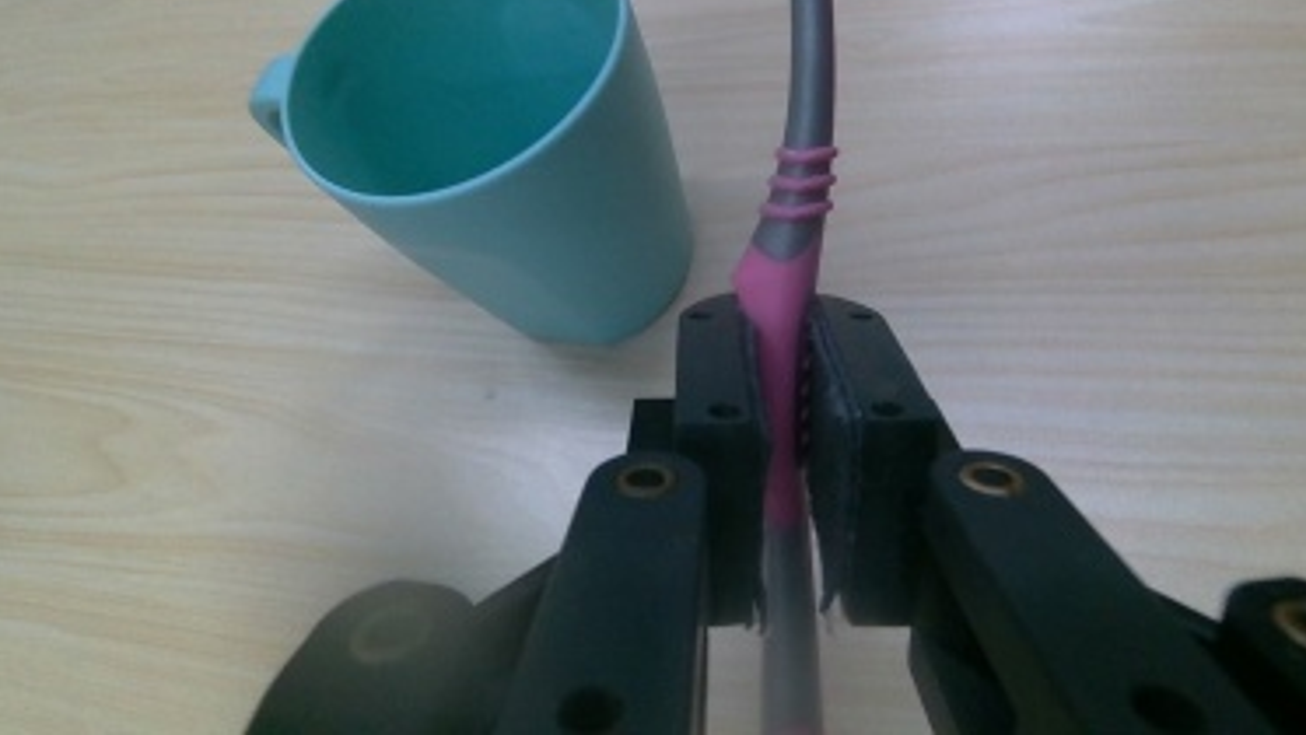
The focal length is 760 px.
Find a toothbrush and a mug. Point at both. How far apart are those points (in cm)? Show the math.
Toothbrush: pixel (782, 271), depth ≈ 9.5 cm
Mug: pixel (484, 134), depth ≈ 24.2 cm
Difference across the image ≈ 9.6 cm
Depth difference = 24.2 − 9.5 = 14.7 cm
Total distance = √(difference across the image² + depth difference²) = √(9.6² + 14.7²) = 17.6 cm
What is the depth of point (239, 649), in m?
0.23
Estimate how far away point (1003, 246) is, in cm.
23.7
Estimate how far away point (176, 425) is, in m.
0.27
